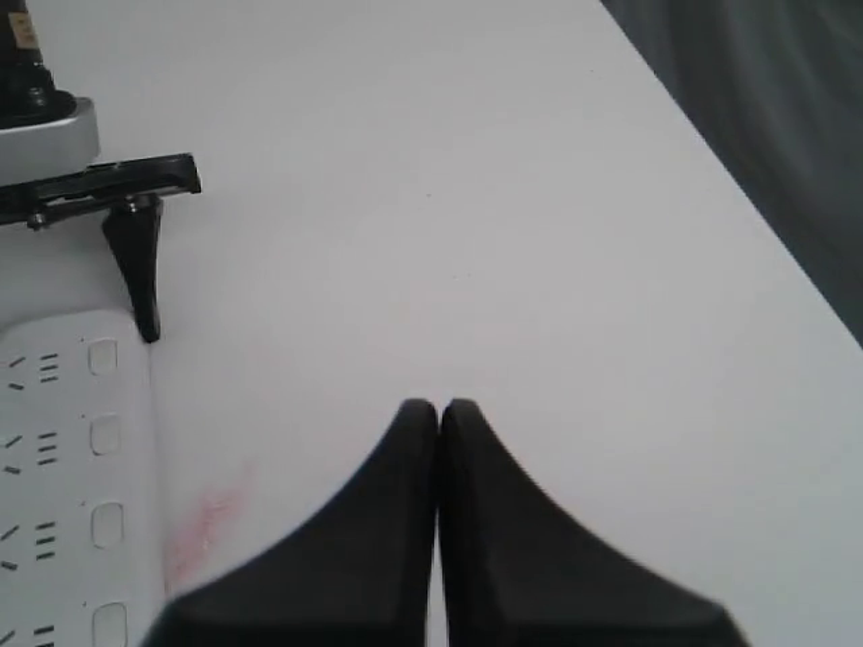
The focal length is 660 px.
Tell me whether the power strip is left or right of the faint pink stain in the image.
Answer:
Left.
As seen from the wrist camera, should the switch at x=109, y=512 be pushed left or right so that it lines up with the gripper?
Answer:
Right.
